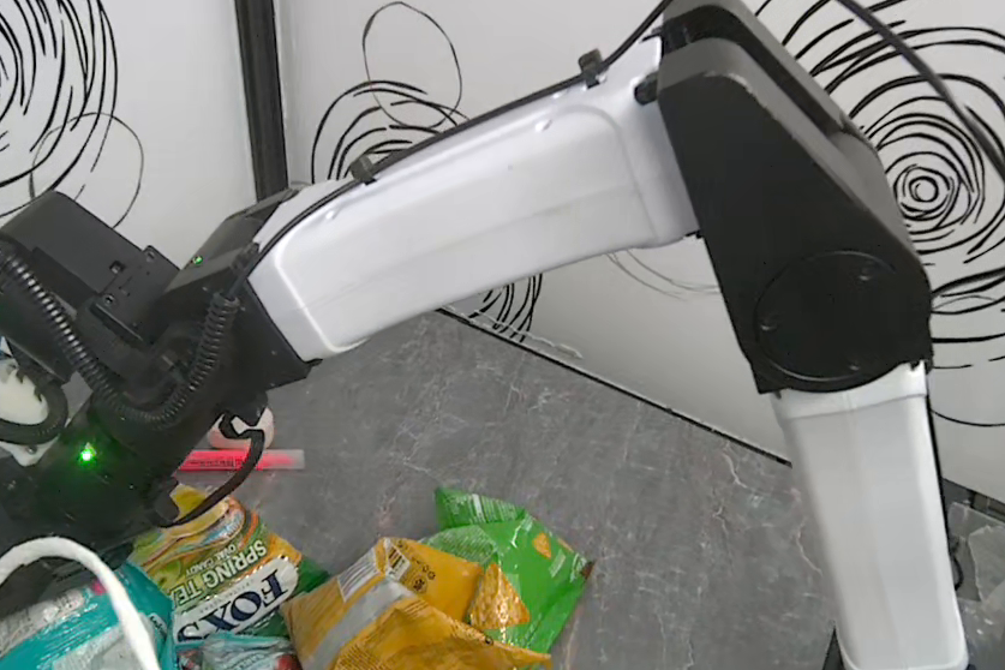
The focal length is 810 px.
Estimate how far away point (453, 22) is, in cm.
76.0
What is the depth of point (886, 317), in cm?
27.2
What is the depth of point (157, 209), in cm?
86.2
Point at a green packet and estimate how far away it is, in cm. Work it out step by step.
Position in the image: (489, 532)
Edge pixels: (436, 533), (573, 610)
Span in the image = √((573 - 436)² + (610 - 533)²) = 157 px
Real span ≈ 11.4 cm
Depth = focal length × real span / span in the image = 810 × 11.4 / 157 = 58.8 cm
